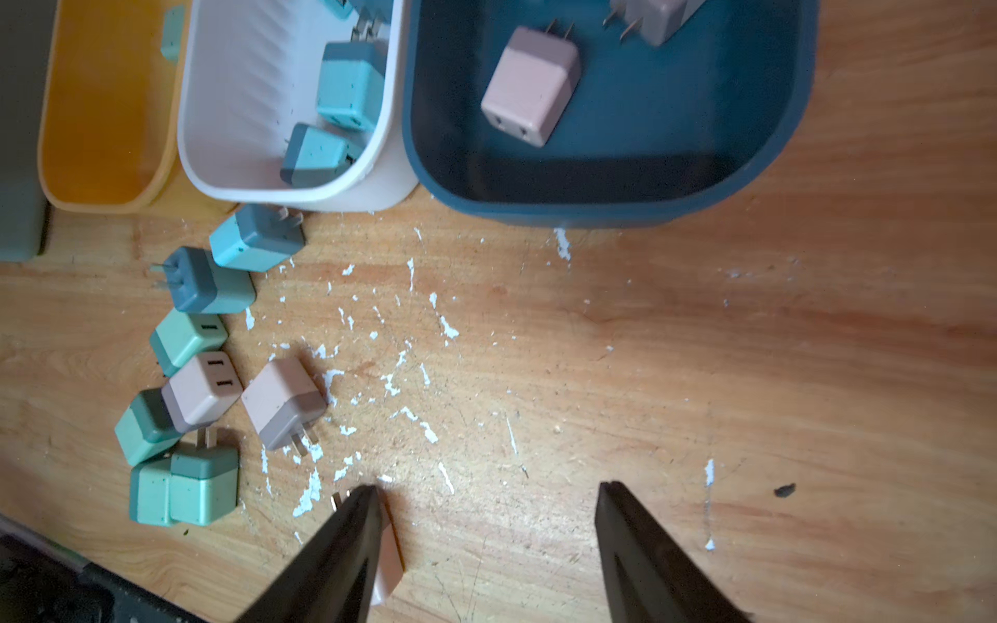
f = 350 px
Q1. Which image direction, left or right, takes a centred tool toward the teal plug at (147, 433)?
A1. left

Q2. Turning the image 90 degrees clockwise, in which half would the teal plug land, top or bottom?
A2. top

